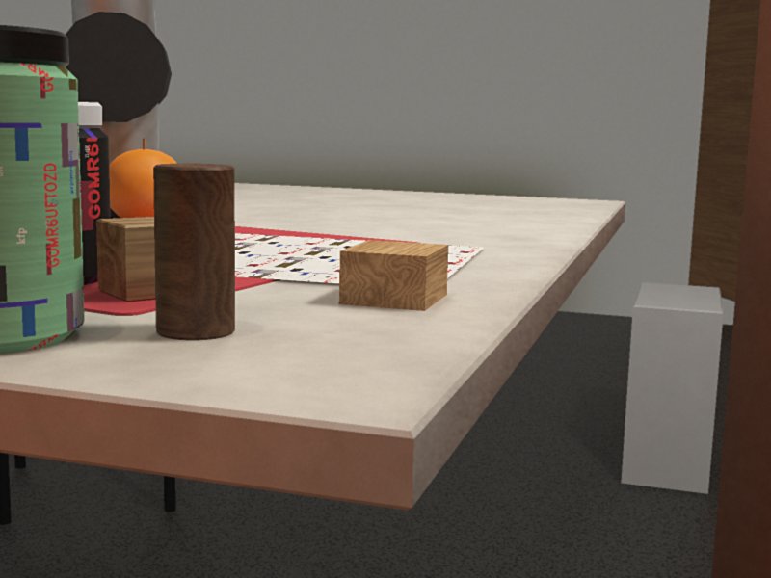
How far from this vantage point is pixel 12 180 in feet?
1.351

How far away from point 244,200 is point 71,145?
2.447 ft

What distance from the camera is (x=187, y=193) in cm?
44.7

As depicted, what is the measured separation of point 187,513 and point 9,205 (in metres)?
2.117

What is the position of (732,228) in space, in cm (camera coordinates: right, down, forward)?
(190.9, -33.1, 548.2)

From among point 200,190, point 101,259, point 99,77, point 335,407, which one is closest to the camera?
point 335,407

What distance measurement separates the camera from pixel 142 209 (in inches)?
34.59

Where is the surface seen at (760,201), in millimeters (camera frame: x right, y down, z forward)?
(360, -84, 957)

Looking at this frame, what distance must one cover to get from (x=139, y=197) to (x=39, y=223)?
45.8 centimetres

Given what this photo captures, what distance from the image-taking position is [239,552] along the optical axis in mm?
2217

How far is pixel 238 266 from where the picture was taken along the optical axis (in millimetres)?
670

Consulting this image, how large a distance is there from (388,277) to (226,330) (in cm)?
11.1

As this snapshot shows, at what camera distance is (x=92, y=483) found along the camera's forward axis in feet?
8.549

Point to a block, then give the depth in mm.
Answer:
(393,275), 544 mm

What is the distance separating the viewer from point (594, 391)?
11.808ft

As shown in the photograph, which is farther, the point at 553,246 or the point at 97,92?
the point at 97,92

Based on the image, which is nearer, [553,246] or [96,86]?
[553,246]

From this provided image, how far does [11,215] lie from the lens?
41.4 centimetres
